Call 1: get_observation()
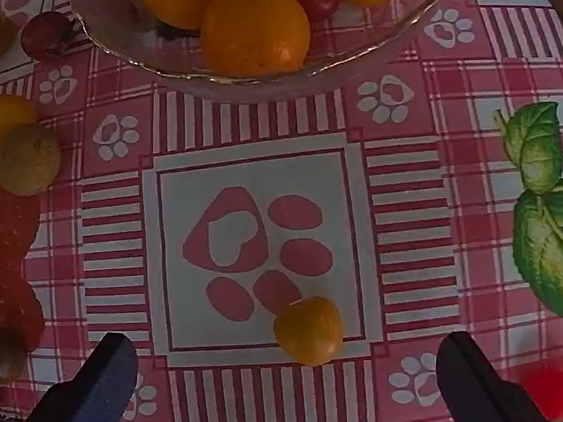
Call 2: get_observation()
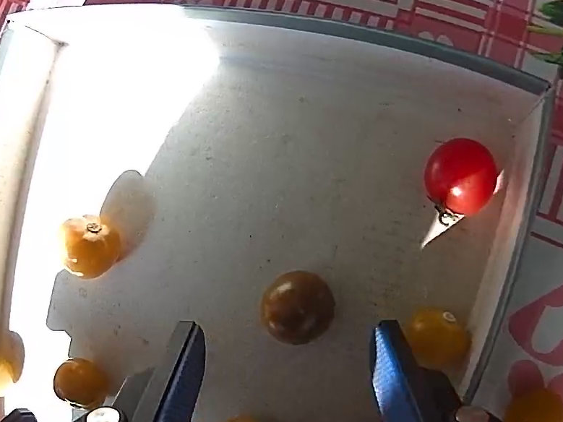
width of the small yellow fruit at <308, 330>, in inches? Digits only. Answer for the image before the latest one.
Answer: 0.8
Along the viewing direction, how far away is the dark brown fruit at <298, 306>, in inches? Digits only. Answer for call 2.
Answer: 5.1
